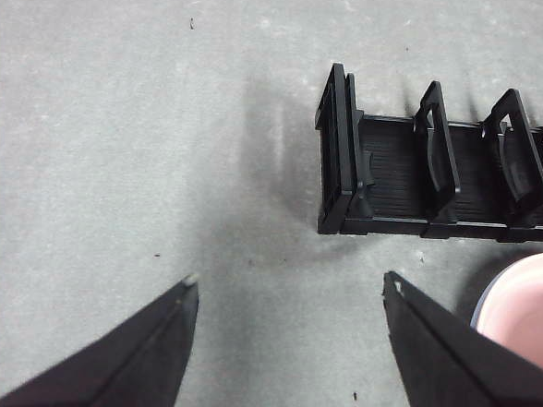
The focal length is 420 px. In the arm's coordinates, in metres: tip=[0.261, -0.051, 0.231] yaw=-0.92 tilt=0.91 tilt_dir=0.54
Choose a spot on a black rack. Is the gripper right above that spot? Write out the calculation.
Black rack: pixel (433, 181)
Spot straight below the gripper: (256, 379)
Gap right in the picture ≈ 0.140 m
Gap up in the picture ≈ 0.147 m
Picture right, in the arm's axes = (cos(yaw), sin(yaw)) = (cos(-0.92), sin(-0.92)) = (0.606, -0.796)
Picture up, in the arm's axes = (-sin(yaw), cos(yaw)) = (0.796, 0.606)
Move = gap right × picture right + gap up × picture up = 0.140 × (0.606, -0.796) + 0.147 × (0.796, 0.606) = (0.202, -0.022) m
Target = tip + move = (0.261, -0.051) + (0.202, -0.022) = (0.463, -0.073) m
Distance to move = √(0.202² + (-0.022)²) = 0.203 m
Lined up (within 0.02 m)? 0.203 ≥ 0.02, so no
